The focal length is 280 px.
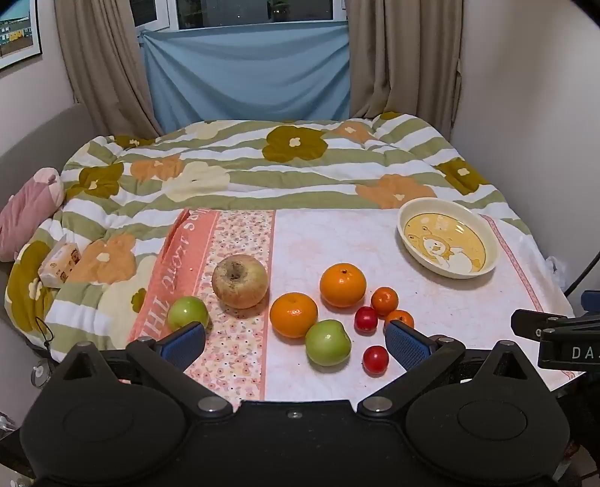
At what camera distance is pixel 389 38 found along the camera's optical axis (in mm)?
937

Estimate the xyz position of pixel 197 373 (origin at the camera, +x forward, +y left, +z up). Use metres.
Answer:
(0.311, 0.121, -0.140)

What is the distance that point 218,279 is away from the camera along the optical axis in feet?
1.126

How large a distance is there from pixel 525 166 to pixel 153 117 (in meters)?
1.898

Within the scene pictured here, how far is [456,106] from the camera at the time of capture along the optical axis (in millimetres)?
1215

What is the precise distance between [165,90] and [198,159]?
0.730 m

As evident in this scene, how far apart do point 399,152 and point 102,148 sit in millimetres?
1319

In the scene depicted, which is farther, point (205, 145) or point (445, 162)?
point (205, 145)

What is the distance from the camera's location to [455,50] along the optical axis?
98.4cm

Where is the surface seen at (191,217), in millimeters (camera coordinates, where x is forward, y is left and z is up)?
(509, 199, 83)

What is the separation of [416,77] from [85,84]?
1799 millimetres

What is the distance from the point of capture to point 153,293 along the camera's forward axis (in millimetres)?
335

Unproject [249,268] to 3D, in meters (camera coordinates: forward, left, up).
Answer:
(0.350, 0.058, -0.010)

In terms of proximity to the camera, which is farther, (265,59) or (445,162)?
(265,59)

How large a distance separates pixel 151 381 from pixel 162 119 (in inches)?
69.87

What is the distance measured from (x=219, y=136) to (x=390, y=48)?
91.3 centimetres

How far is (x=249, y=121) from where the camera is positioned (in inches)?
45.39

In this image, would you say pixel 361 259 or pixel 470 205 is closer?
pixel 361 259

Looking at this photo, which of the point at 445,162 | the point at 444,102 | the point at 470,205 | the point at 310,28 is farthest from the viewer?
the point at 444,102

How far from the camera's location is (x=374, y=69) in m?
1.089

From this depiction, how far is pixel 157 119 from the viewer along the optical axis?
139.0 centimetres

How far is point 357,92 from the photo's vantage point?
1247 millimetres

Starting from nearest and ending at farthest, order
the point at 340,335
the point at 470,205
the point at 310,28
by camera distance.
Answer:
the point at 340,335 < the point at 470,205 < the point at 310,28
